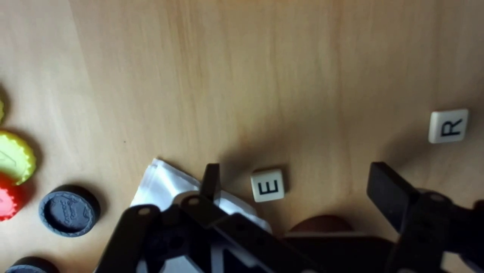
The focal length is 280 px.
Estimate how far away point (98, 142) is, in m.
0.156
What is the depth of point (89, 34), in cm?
13.8
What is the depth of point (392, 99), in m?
0.153
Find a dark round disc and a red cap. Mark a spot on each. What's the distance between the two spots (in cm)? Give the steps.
Dark round disc: pixel (69, 209), depth ≈ 16.4 cm
Red cap: pixel (10, 192), depth ≈ 15.6 cm
Difference across the image ≈ 3.0 cm
Depth difference = 16.4 - 15.6 = 0.8 cm
Distance = √(difference across the image² + depth difference²) = √(3.0² + 0.8²) = 3.1 cm
